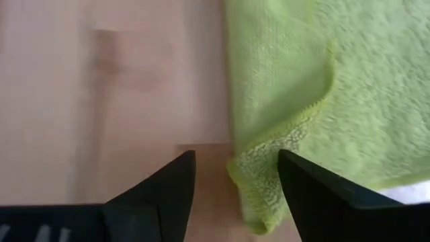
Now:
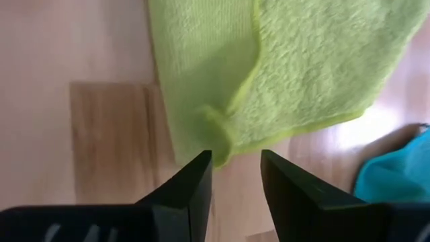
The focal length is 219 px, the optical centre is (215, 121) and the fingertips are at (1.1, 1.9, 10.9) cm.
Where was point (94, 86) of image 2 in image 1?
[194, 147]
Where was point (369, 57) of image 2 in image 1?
out of view
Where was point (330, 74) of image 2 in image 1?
[421, 119]
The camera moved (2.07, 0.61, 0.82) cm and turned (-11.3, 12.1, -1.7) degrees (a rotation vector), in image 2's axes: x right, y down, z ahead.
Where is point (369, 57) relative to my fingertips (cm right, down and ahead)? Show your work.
In image 1: out of view, so can't triangulate
Depth ≈ 17.8 cm
Right of the camera = (x − centre x) × depth / focal length = (369 − 215) × 17.8 / 219 = 12.5 cm
Down from the camera = (y − centre y) × depth / focal length = (57 − 121) × 17.8 / 219 = -5.2 cm
From the fingertips = (right, down, depth) − fingertips = (12.5, -5.2, 17.8) − (1.1, 1.9, 10.9) = (11.4, -7.1, 6.9) cm
Would closing now pinch that exact spot? no
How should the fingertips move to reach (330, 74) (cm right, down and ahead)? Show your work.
In image 1: (421, 119)
Lens distortion: small
Corrected for the turn = (421, 119) rotated by (11.3, -12.1, 1.7) degrees = (350, 83)
Parallax in x = 350 − 330 = 20 px
Pixels from centre = 350 − 215 = 135 px
Depth = (focal length × move right − pixels from centre × move ahead) / parallax = (219 × 2.07 − 135 × 0.82) / 20 = (453.33 − 110.7) / 20 = 342.63 / 20 = 17.1 cm
Right of the camera = (x − centre x) × depth / focal length = (330 − 215) × 17.1 / 219 = 9.0 cm
Down from the camera = (y − centre y) × depth / focal length = (74 − 121) × 17.1 / 219 = -3.7 cm
From the fingertips = (right, down, depth) − fingertips = (9.0, -3.7, 17.1) − (1.1, 1.9, 10.9) = (7.9, -5.6, 6.2) cm
Would closing now pinch that exact spot? no
